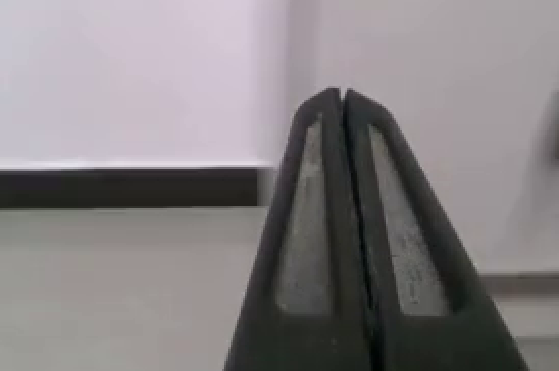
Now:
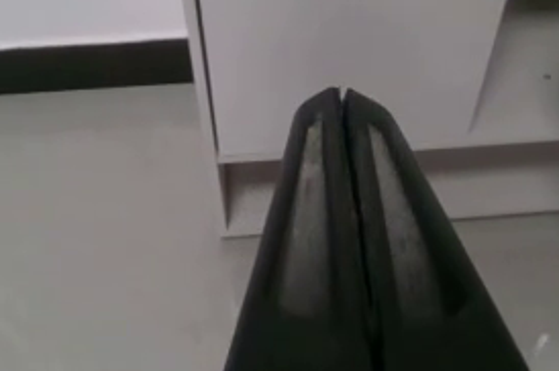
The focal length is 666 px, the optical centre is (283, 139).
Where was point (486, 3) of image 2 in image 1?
[530, 162]
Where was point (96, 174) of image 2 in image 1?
[169, 283]
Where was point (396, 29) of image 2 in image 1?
[457, 179]
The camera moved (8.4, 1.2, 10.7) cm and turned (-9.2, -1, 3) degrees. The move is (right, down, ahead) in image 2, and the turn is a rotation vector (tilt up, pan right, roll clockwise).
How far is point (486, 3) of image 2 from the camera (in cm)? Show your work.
Match in image 1: (530, 162)
Lens distortion: small
Without the rotation = (530, 162) rotated by (9.2, 1, -3) degrees = (544, 41)
Shift in x = 544 - 486 = 58 px
Pixels from centre = 544 - 283 = 261 px
Depth = (focal length * move right - pixels from centre * move ahead) / shift = (666 * 8.4 - 261 * 10.7) / 58 = (5594.4 - 2792.7) / 58 = 2801.7 / 58 = 48.3 cm
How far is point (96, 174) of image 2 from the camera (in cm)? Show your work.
Match in image 1: (169, 283)
Lens distortion: small
Without the rotation = (169, 283) rotated by (9.2, 1, -3) degrees = (188, 179)
Shift in x = 188 - 96 = 92 px
Pixels from centre = 188 - 283 = -95 px
Depth = (focal length * move right - pixels from centre * move ahead) / shift = (666 * 8.4 - (-95) * 10.7) / 92 = (5594.4 - (-1016.5)) / 92 = 6610.9 / 92 = 71.9 cm
